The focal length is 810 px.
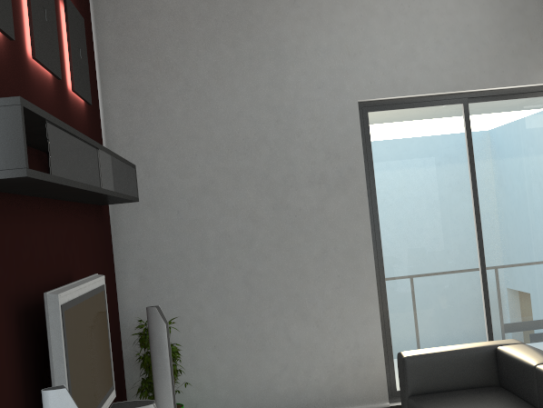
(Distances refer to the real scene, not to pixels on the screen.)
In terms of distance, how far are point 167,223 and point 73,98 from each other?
63.6 inches

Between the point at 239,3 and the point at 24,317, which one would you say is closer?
the point at 24,317

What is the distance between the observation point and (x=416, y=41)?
714 cm

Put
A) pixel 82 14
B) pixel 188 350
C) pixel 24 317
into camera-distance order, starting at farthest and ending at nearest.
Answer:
pixel 188 350 > pixel 82 14 > pixel 24 317

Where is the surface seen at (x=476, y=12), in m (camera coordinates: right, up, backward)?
(1.84, 1.72, -7.18)

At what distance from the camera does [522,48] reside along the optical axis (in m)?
7.19

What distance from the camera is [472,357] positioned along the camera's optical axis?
18.9 feet

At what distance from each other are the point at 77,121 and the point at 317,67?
227 cm

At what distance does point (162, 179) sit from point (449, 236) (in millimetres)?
2614

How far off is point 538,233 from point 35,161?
470cm

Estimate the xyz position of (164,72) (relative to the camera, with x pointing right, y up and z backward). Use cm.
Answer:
(-93, 115, -703)

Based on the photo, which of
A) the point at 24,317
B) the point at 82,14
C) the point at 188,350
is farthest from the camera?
the point at 188,350

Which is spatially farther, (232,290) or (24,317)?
(232,290)

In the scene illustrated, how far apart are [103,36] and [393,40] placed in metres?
2.55

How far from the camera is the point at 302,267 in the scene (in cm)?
705

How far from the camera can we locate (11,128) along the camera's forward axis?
3.00 meters

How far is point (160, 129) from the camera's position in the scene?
7.02 meters

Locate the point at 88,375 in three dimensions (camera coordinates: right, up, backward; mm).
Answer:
(-980, -920, -4356)

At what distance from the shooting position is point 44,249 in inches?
176

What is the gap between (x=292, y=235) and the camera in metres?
7.05

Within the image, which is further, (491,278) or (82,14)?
(491,278)

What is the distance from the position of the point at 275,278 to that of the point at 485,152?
2.23 meters

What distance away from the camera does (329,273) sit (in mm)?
7058
